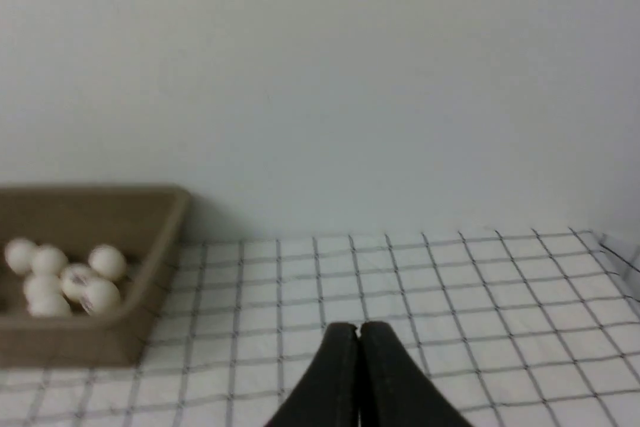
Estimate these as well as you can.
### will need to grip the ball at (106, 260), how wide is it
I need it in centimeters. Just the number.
4.6

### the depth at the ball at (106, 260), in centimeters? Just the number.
62.8

